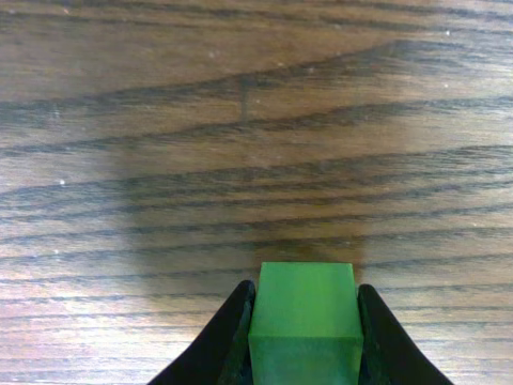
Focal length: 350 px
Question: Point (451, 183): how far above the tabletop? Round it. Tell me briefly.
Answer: Point (451, 183) is 0 centimetres above the tabletop.

